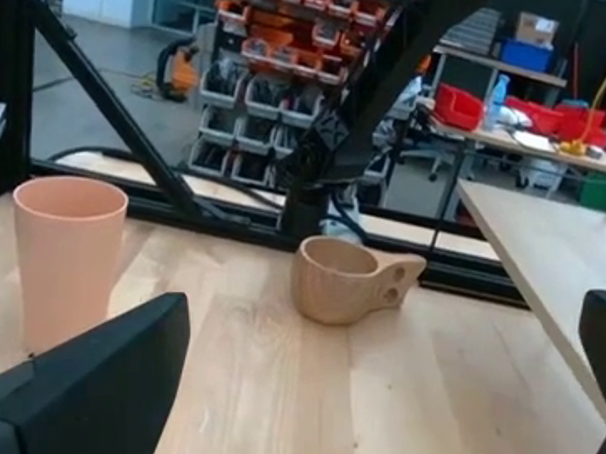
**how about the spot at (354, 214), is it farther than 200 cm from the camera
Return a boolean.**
false

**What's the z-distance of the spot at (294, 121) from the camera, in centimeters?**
Maybe 223.4 cm.

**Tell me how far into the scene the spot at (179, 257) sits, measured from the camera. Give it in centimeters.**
It's about 61.6 cm away.

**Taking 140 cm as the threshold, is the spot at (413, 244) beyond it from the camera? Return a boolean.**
false

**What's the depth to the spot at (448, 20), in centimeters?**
Depth: 50.7 cm.

